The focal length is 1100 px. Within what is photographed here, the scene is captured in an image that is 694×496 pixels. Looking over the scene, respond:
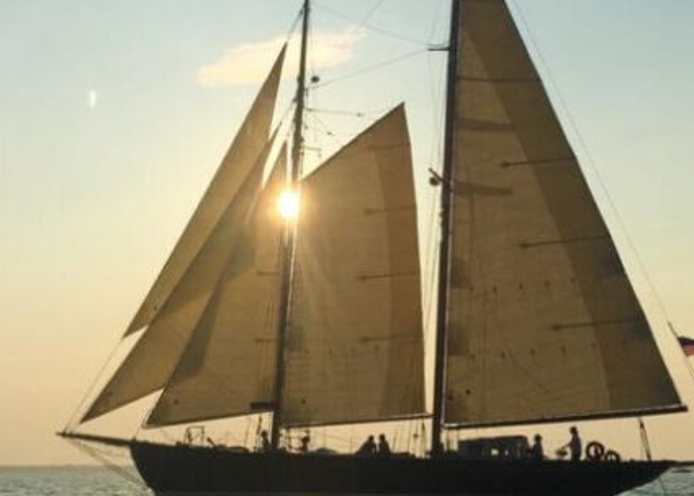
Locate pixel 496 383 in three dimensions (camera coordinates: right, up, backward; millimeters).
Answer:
(6270, -5679, -45975)

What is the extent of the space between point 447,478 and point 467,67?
56.8 ft

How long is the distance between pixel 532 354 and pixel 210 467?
46.0 feet

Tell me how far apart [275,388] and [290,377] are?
786mm

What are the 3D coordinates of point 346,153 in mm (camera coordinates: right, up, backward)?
(-32, 4105, -47384)

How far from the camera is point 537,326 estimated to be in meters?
45.3

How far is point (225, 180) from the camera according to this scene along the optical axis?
4633 centimetres

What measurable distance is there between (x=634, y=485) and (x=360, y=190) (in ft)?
57.5

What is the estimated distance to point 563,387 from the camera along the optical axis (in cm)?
4507

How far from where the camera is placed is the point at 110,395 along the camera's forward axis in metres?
44.2

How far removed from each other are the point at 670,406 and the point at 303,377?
15.2m

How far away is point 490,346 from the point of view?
46.0m

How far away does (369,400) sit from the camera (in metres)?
46.3

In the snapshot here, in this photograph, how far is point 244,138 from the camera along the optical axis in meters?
46.5

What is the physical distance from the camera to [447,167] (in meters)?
47.6

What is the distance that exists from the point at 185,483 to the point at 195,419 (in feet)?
10.6

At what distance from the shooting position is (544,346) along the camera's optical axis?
4513 cm

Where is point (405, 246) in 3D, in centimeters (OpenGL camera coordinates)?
(249, 7, -4697)
